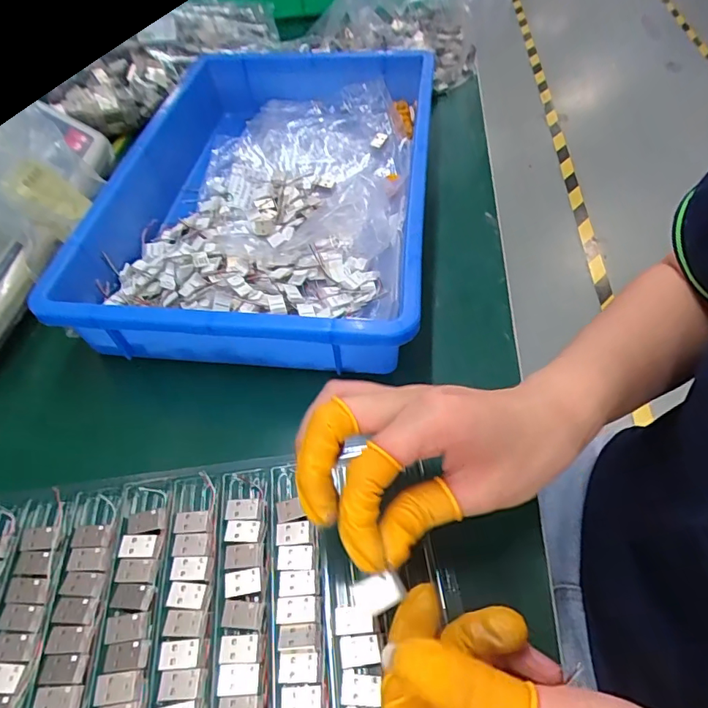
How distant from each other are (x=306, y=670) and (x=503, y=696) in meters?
0.102

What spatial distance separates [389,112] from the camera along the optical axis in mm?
496

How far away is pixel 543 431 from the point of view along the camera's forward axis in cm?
22.3

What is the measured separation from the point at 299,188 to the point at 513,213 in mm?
1433

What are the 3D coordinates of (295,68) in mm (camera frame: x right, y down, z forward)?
(-61, -302, 522)

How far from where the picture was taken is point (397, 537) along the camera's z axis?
207 mm

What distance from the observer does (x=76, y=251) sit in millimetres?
339

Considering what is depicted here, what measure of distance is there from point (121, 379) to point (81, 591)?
0.477 ft

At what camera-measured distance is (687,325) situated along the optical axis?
1.029ft

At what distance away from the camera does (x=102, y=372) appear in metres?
0.352

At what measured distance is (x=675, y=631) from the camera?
247 millimetres

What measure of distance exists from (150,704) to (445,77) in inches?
24.03

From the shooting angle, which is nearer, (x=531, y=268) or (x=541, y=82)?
(x=531, y=268)

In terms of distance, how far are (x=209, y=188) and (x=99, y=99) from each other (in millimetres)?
175

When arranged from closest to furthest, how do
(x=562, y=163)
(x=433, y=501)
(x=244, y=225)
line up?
(x=433, y=501) < (x=244, y=225) < (x=562, y=163)

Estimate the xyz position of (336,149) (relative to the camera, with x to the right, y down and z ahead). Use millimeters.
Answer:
(-17, -197, 476)

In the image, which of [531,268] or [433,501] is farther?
[531,268]

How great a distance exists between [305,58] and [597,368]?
0.431 m

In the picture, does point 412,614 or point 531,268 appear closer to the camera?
point 412,614

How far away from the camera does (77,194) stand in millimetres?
397

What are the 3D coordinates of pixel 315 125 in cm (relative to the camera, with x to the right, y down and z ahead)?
(-3.7, -21.9, 47.4)

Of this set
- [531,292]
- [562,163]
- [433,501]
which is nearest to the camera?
[433,501]

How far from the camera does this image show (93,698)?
8.89 inches
